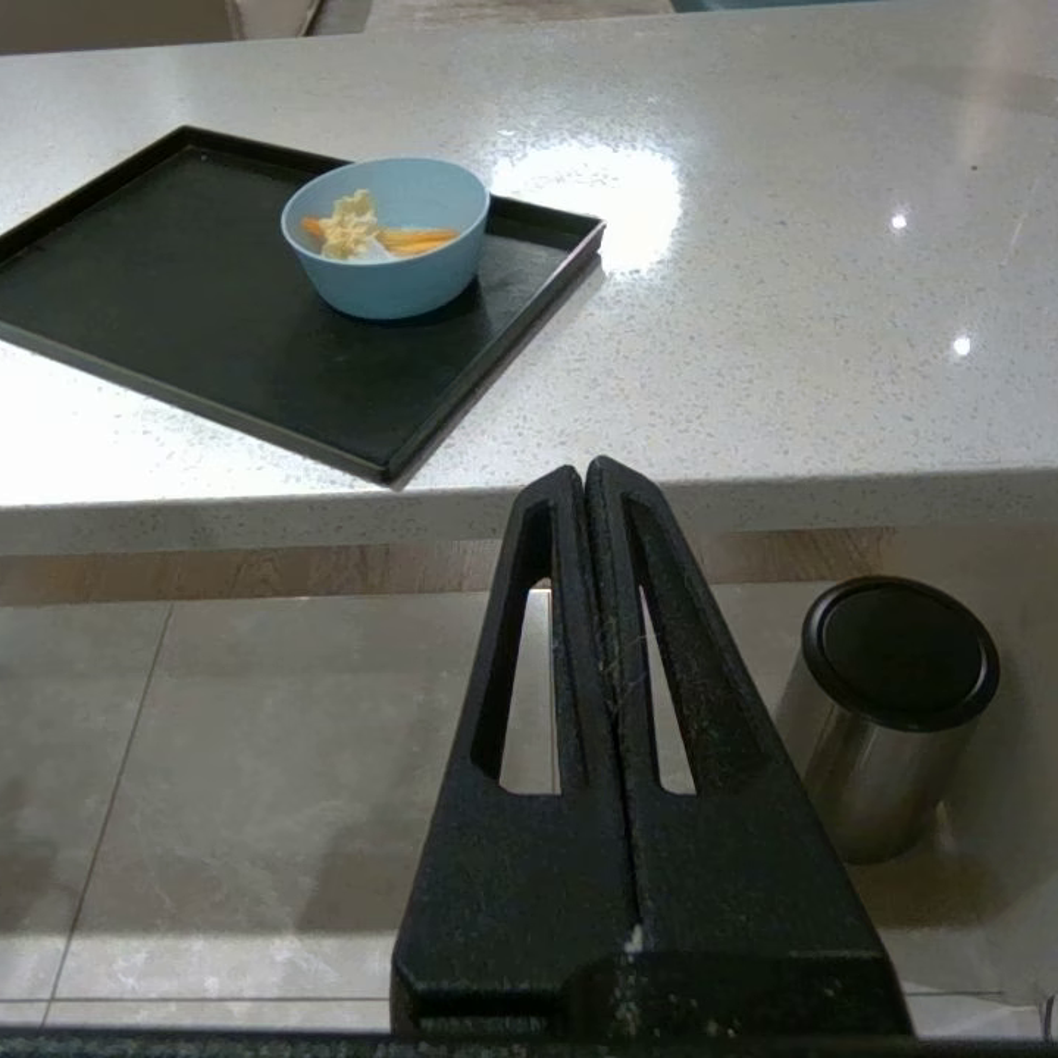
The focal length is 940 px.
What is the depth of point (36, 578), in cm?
154.7
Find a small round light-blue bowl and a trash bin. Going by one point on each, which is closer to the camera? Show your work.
Small round light-blue bowl: pixel (431, 196), depth ≈ 57.3 cm
Trash bin: pixel (895, 663), depth ≈ 99.6 cm
Depths: 57.3 < 99.6
Answer: small round light-blue bowl
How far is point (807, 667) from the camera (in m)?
1.01
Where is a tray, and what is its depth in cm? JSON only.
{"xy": [144, 284], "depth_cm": 57.3}
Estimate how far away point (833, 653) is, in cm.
101.1
